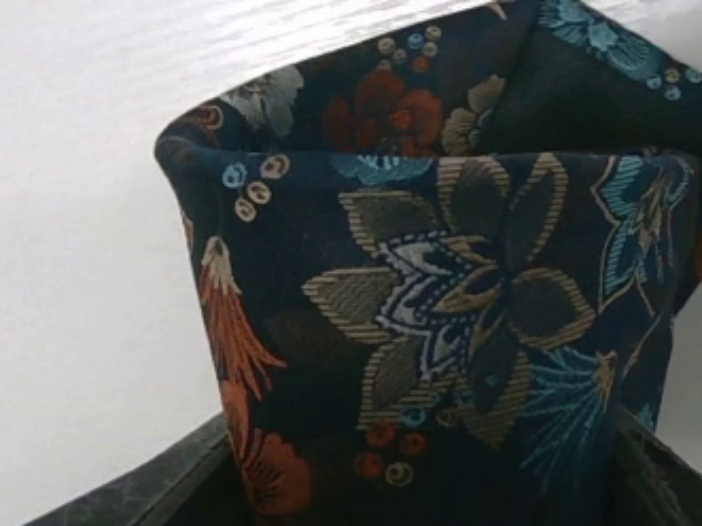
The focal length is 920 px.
(1) Can you tell how far the spot at pixel 459,253 is from the camera?
Options: 19.8 centimeters | 9.2 centimeters
Solution: 9.2 centimeters
(2) How far is the spot at pixel 62,389 from me, looking through this camera?
Options: 23.7 centimeters | 36.7 centimeters | 15.3 centimeters
Solution: 23.7 centimeters
(3) The spot at pixel 170,66 closer than the spot at pixel 410,90?
Options: No | Yes
Solution: No
(4) depth of the spot at pixel 124,259
Options: 10.6 centimeters | 97.1 centimeters | 46.5 centimeters | 22.2 centimeters
Solution: 22.2 centimeters
(5) The spot at pixel 266,3 from the spot at pixel 62,389, distance?
Options: 37.2 centimeters | 24.6 centimeters | 10.8 centimeters | 16.3 centimeters
Solution: 10.8 centimeters
(6) Estimate the distance from the camera to the spot at pixel 454,285.
Options: 19.7 centimeters | 41.5 centimeters | 87.6 centimeters | 9.3 centimeters
Solution: 9.3 centimeters
(7) Find the real distance, not the image one, between the spot at pixel 170,66 and the spot at pixel 410,90.
Options: 19.2 centimeters | 39.9 centimeters | 82.6 centimeters | 9.3 centimeters
Solution: 9.3 centimeters
(8) If I'm looking through this camera, how far away is the spot at pixel 266,3?
Options: 19.7 centimeters | 160.7 centimeters | 79.8 centimeters | 39.6 centimeters
Solution: 19.7 centimeters
